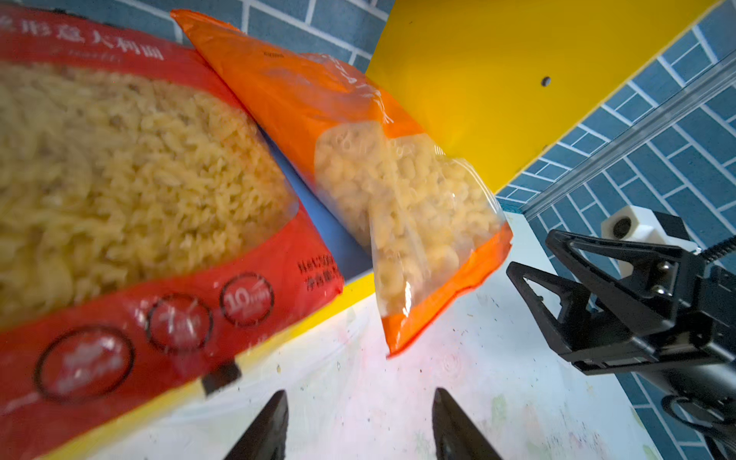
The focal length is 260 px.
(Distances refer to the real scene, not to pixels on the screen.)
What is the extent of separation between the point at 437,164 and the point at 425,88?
88mm

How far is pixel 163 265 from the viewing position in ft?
0.342

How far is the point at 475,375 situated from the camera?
379 millimetres

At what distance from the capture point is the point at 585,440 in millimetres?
414

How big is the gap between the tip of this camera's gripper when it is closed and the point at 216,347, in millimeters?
57

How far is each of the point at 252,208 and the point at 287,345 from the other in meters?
0.187

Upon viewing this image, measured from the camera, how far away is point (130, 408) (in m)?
0.087

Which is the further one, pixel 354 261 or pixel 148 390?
pixel 354 261

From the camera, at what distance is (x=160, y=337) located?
93 millimetres

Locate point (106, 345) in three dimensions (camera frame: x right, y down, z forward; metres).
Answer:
(-0.083, 0.029, 0.085)

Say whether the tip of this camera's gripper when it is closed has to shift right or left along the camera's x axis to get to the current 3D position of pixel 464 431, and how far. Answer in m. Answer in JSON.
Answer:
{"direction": "right", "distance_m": 0.030}

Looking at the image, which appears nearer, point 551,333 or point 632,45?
point 632,45

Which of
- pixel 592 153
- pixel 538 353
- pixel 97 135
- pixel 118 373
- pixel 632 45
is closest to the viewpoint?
pixel 118 373

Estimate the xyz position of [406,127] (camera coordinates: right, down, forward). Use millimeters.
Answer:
(44, -104, 232)

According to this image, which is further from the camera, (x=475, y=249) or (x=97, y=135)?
(x=475, y=249)

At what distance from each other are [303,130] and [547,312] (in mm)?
234

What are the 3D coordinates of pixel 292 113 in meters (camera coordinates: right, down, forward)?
(-0.043, -0.083, 0.167)

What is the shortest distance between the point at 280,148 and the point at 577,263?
21.8 centimetres

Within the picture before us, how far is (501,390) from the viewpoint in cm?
38.7

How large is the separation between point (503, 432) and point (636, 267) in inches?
11.31

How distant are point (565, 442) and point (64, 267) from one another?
58.4 cm

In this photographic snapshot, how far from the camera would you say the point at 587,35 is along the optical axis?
166mm

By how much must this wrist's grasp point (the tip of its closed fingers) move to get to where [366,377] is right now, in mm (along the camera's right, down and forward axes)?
(11, 90, 214)

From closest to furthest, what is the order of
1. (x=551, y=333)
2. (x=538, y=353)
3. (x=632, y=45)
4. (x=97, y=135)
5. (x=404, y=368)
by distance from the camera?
(x=97, y=135), (x=632, y=45), (x=551, y=333), (x=404, y=368), (x=538, y=353)

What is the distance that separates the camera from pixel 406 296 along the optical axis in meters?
0.141

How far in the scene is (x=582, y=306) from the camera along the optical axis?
21.8 cm

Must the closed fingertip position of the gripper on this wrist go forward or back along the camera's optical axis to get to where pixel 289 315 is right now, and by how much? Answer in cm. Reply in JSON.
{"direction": "forward", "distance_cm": 2.5}
